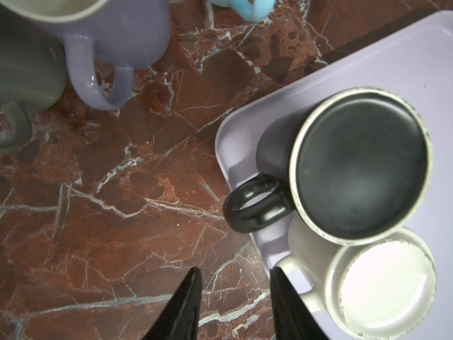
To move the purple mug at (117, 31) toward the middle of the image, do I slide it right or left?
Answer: Right
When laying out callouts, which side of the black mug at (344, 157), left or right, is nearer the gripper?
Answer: Left
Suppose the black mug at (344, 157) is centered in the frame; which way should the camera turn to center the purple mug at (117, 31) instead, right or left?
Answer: Left
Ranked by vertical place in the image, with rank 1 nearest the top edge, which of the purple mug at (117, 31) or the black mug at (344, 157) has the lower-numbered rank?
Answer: The purple mug
